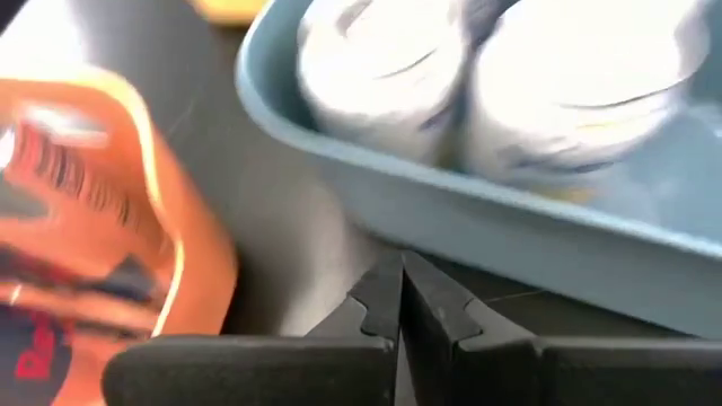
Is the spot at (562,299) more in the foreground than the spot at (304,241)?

Yes.

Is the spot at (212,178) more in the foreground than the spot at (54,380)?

No.

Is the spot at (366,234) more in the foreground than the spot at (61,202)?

No.

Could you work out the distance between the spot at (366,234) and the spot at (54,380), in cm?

Roughly 15.5 cm.

